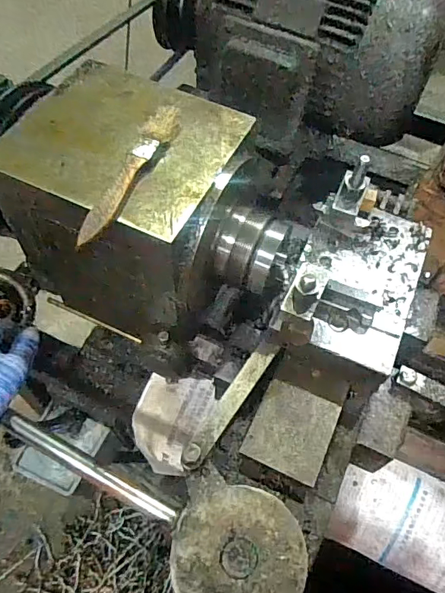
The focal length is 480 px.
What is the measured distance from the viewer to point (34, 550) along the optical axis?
3.737 ft

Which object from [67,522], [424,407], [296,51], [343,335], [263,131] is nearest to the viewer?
[343,335]

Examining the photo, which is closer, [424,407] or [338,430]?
[338,430]

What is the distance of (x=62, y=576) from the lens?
109.0 centimetres

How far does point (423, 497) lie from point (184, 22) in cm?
68.6

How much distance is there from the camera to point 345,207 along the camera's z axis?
1.481 ft

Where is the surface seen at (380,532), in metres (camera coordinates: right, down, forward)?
(0.170, 0.256, 0.507)

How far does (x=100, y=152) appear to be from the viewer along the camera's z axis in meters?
0.379

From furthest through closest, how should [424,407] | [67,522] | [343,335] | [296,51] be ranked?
[67,522] > [296,51] > [424,407] > [343,335]

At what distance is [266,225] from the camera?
1.341ft

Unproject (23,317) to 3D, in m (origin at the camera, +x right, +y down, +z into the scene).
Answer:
(-0.247, 0.026, 0.599)

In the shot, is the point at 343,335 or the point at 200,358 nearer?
the point at 343,335

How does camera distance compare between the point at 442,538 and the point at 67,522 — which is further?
the point at 67,522

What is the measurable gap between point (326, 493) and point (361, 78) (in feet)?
1.550

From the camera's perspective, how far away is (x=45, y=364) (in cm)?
63.9

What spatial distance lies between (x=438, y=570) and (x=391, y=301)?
0.300 meters

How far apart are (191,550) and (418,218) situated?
0.466 metres

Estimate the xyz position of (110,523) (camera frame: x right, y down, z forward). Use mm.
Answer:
(-265, 540, 1137)

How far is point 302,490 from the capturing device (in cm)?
40.2

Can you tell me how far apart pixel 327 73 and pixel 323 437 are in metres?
0.441

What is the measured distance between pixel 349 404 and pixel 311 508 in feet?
0.319

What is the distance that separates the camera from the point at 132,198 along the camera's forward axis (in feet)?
1.178

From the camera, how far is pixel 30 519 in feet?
3.880
